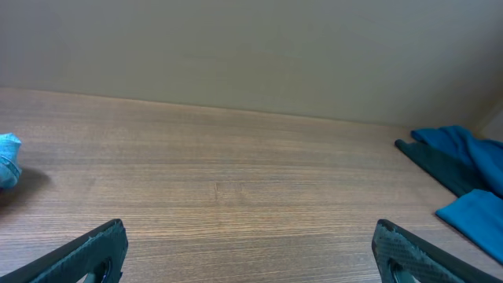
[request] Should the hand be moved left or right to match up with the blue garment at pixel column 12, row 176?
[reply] left
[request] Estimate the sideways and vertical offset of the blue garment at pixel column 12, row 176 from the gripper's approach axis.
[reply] 0.266 m to the left and 0.086 m down
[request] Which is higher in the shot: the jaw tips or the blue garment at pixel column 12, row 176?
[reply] the blue garment at pixel column 12, row 176
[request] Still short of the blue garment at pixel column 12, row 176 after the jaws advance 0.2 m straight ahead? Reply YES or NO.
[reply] NO
